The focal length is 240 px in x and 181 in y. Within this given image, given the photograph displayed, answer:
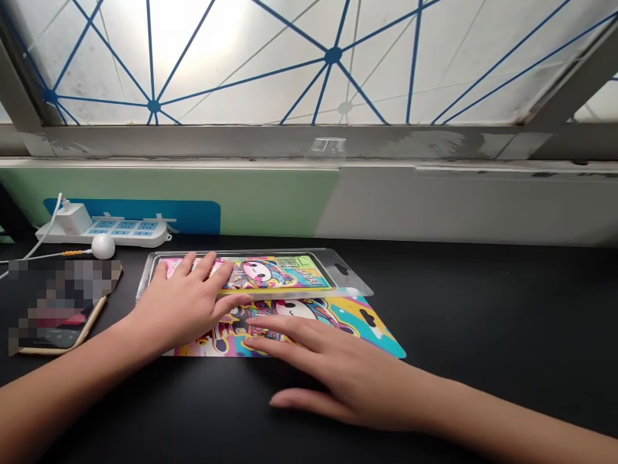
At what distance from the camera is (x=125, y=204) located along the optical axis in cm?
37.0

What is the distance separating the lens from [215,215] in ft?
1.451

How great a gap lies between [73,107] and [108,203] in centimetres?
21.7

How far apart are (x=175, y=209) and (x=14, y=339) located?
333 millimetres

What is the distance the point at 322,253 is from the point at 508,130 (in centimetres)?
39.3

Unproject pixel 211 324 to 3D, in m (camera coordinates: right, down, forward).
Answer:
(-0.095, 0.129, 0.239)

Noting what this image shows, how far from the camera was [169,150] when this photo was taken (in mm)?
387

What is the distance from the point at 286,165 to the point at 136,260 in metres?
0.326

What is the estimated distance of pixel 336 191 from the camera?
0.458 metres

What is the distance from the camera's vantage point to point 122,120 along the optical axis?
0.327 m

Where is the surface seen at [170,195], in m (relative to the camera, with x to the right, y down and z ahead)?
(-0.235, -0.091, 0.388)

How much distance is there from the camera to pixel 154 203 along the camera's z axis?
388mm

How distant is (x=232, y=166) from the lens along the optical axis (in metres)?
0.394

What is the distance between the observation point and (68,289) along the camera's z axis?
38.7 cm

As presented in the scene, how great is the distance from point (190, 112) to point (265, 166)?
0.174 meters

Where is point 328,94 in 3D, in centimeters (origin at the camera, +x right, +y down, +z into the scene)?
(2.6, -27.9, 41.8)

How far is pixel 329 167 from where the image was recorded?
1.400ft
